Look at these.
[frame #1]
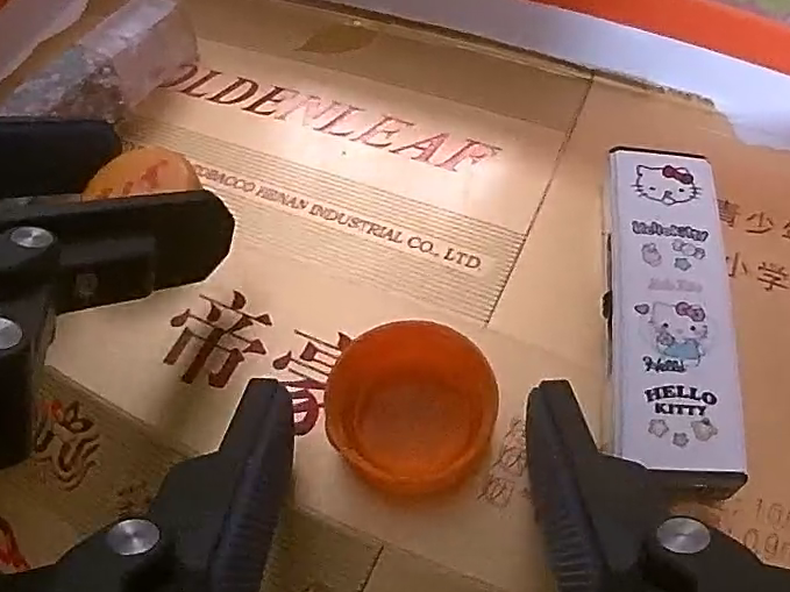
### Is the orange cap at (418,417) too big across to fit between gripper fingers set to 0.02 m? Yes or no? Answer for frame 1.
yes

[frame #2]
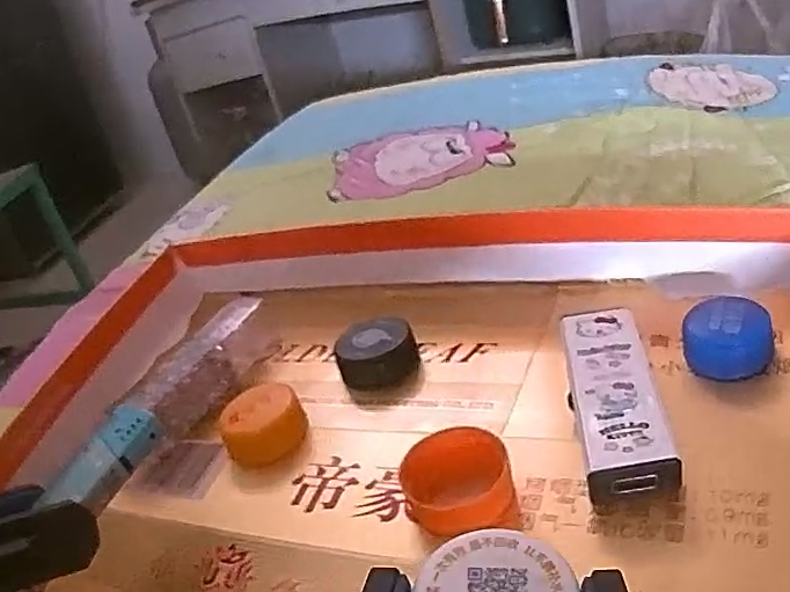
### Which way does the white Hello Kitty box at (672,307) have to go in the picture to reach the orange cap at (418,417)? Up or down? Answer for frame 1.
down

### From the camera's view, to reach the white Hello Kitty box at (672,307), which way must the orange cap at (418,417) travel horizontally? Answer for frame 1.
right

